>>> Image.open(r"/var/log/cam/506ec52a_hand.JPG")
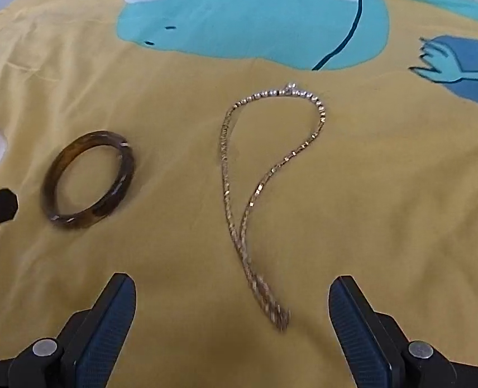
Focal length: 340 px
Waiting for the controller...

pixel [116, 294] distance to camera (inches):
3.8
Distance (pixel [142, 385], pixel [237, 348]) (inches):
2.0
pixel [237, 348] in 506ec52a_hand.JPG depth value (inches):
5.9
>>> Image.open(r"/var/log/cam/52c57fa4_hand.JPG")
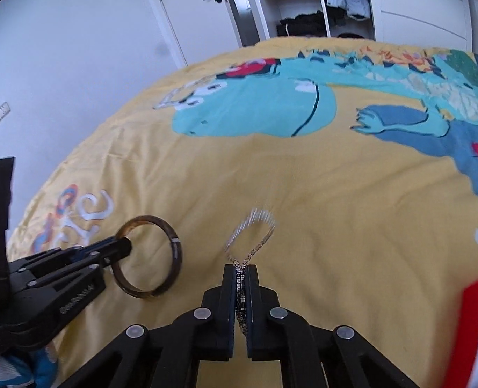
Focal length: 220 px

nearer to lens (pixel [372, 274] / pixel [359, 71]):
pixel [372, 274]
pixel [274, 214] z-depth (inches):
7.7
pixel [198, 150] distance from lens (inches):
11.7
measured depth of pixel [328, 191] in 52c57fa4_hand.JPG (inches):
7.6
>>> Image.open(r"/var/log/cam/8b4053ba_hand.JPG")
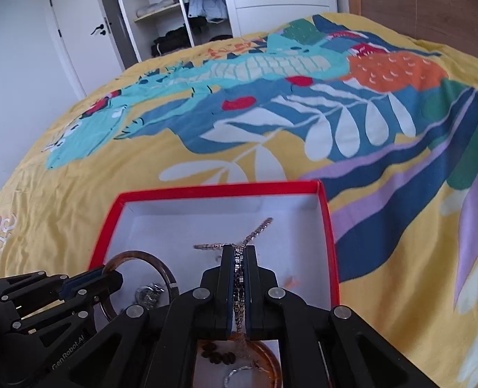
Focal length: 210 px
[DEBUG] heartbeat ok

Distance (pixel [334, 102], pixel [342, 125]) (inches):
2.8
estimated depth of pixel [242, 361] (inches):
4.7
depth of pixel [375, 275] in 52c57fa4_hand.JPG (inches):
5.1
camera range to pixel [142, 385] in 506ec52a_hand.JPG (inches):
5.6
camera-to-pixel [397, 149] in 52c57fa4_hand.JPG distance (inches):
8.0
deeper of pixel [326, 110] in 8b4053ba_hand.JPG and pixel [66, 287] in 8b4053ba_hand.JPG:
pixel [326, 110] in 8b4053ba_hand.JPG
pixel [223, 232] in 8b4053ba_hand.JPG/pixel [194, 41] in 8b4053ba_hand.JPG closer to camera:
pixel [223, 232] in 8b4053ba_hand.JPG
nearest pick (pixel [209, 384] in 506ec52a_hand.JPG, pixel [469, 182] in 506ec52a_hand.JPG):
pixel [209, 384] in 506ec52a_hand.JPG
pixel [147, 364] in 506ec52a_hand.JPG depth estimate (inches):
5.9
